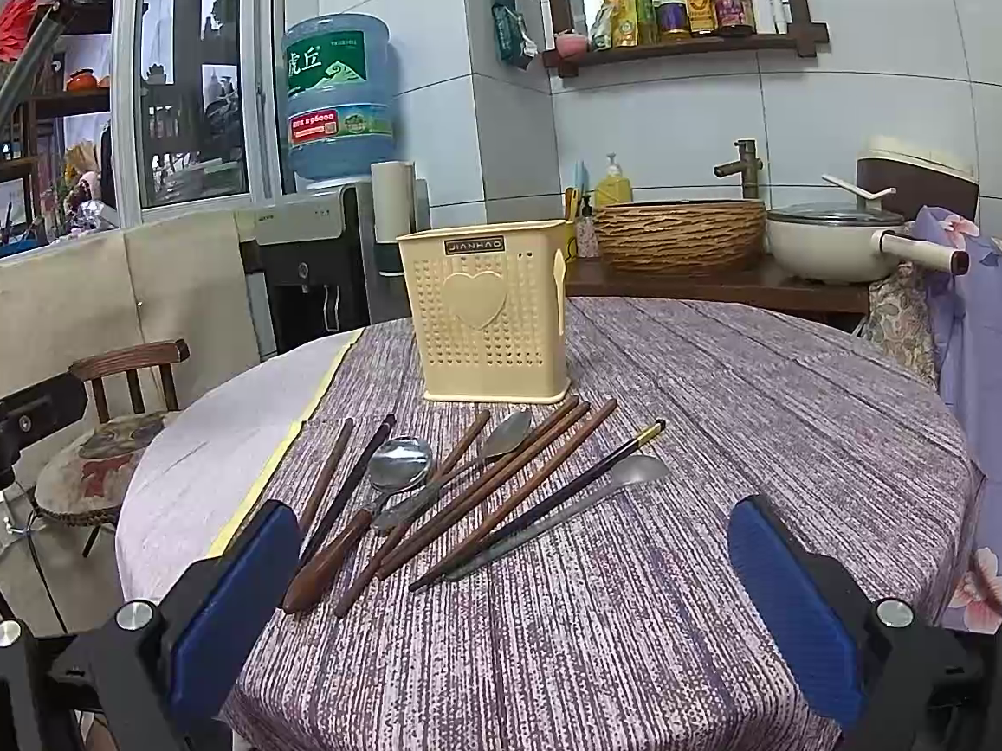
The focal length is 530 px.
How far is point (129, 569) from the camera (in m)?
0.246
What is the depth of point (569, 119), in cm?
138.7
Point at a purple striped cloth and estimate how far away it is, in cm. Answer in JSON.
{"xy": [597, 698], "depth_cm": 16.8}
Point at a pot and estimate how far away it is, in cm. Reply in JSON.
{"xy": [857, 241], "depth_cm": 73.4}
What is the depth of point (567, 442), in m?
0.374
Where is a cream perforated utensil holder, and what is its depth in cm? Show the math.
Location: (488, 292)
Opposite edges: (412, 311), (564, 311)
Span in the image = 564 - 412 = 152 px
Real span ≈ 13.3 cm
Distance = focal length × real span / span in the image = 530 × 13.3 / 152 = 46.4 cm
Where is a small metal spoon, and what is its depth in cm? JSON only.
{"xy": [507, 437], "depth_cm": 38.2}
